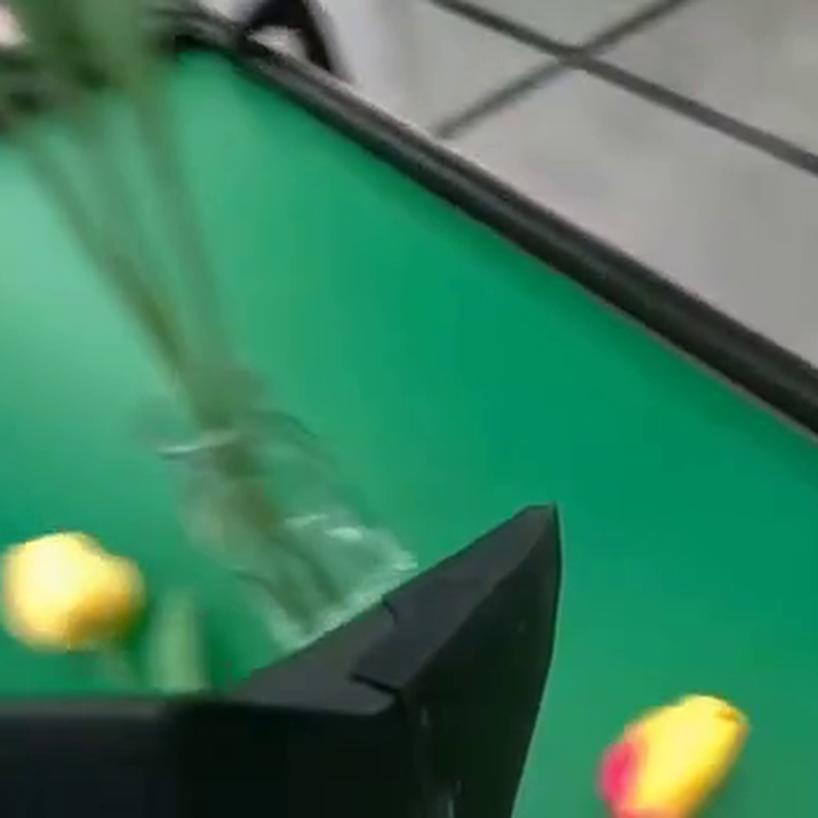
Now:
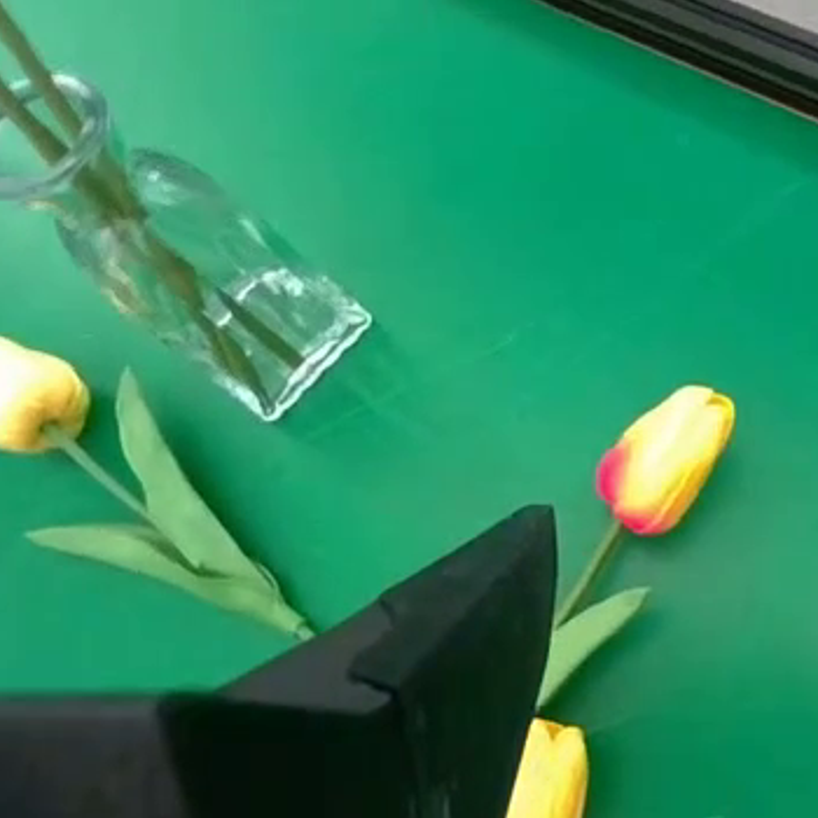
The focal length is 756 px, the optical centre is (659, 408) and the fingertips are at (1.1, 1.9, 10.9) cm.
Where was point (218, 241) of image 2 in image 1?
[310, 497]
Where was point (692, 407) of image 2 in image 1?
[703, 720]
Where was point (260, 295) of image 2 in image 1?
[326, 540]
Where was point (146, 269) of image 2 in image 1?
[245, 517]
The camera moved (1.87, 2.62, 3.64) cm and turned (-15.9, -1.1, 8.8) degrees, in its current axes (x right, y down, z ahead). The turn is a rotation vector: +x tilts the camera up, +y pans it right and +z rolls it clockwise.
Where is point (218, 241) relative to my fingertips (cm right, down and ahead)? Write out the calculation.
In image 1: (310, 497)
Lens distortion: small
Without the rotation = (310, 497) rotated by (15.9, 1.1, -8.8) degrees = (330, 338)
Disparity in x = 330 - 218 = 112 px
Pixels from centre = 330 - 659 = -329 px
Depth = (focal length · move right - pixels from centre · move ahead) / disparity = (756 · 1.87 - (-329) · 3.64) / 112 = (1413.72 - (-1197.56)) / 112 = 2611.28 / 112 = 23.3 cm
Right of the camera = (x - centre x) · depth / focal length = (218 - 659) · 23.3 / 756 = -13.6 cm
Down from the camera = (y - centre y) · depth / focal length = (241 - 408) · 23.3 / 756 = -5.1 cm
Offset = (right, down, depth) - fingertips = (-13.6, -5.1, 23.3) - (1.1, 1.9, 10.9) = (-14.7, -7.0, 12.4) cm
Between the fingers? no
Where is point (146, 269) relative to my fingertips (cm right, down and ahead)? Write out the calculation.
In image 1: (245, 517)
Lens distortion: small
Without the rotation = (245, 517) rotated by (15.9, 1.1, -8.8) degrees = (274, 367)
Disparity in x = 274 - 146 = 128 px
Pixels from centre = 274 - 659 = -385 px
Depth = (focal length · move right - pixels from centre · move ahead) / disparity = (756 · 1.87 - (-385) · 3.64) / 128 = (1413.72 - (-1401.4)) / 128 = 2815.12 / 128 = 22.0 cm
Right of the camera ≈ -15.1 cm
Down from the camera ≈ -4.1 cm
Offset = (right, down, depth) - fingertips = (-15.1, -4.1, 22.0) - (1.1, 1.9, 10.9) = (-16.2, -6.0, 11.1) cm
Between the fingers? no
